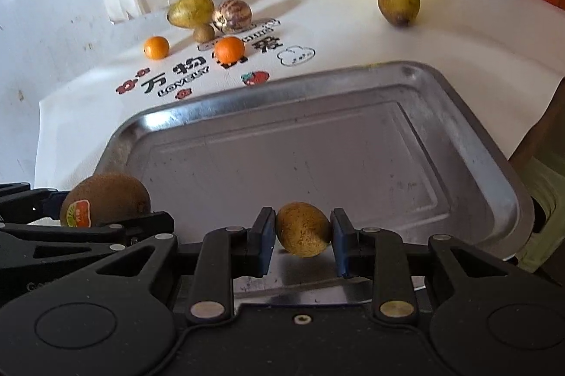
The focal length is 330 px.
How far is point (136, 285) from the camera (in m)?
0.060
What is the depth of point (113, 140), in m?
0.267
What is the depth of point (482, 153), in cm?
18.7
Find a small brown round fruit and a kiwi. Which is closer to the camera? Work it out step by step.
Small brown round fruit: at (304, 228), depth ≈ 13.1 cm
Kiwi: at (105, 196), depth ≈ 15.9 cm
Depths: 13.1 < 15.9
Answer: small brown round fruit
